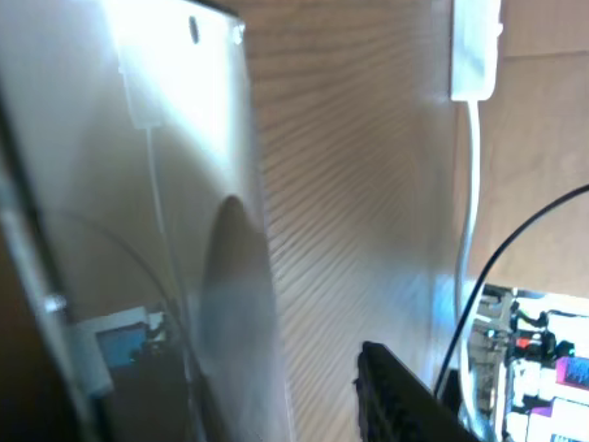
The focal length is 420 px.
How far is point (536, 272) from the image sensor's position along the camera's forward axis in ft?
2.536

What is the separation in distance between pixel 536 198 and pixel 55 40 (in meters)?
0.796

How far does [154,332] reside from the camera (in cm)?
8.5

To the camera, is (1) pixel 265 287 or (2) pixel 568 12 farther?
(2) pixel 568 12

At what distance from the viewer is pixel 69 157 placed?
0.065 metres

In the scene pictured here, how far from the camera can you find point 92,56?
2.62 inches

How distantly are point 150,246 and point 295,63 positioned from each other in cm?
7.1

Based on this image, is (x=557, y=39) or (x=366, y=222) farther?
(x=557, y=39)

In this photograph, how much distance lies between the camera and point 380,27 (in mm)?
178

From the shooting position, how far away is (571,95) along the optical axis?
2.093 ft

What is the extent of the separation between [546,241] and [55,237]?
0.831 m

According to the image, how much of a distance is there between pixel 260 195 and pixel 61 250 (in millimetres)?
56

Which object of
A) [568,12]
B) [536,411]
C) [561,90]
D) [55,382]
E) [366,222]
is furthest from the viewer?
[536,411]

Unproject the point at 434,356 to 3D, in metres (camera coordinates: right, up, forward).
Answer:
(0.130, -0.126, 0.393)

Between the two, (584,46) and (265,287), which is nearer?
(265,287)

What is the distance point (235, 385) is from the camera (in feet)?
0.372

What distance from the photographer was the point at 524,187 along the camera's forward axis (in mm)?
723

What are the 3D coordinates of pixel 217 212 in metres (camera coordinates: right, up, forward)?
(-0.018, 0.002, 0.099)

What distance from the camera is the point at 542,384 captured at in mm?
2076

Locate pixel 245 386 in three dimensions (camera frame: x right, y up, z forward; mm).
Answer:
(-14, -46, 117)

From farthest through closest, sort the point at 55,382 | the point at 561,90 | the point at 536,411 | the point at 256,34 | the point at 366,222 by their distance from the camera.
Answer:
the point at 536,411, the point at 561,90, the point at 366,222, the point at 256,34, the point at 55,382

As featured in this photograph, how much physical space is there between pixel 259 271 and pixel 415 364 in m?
0.245

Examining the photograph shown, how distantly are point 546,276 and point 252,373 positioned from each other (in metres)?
0.800
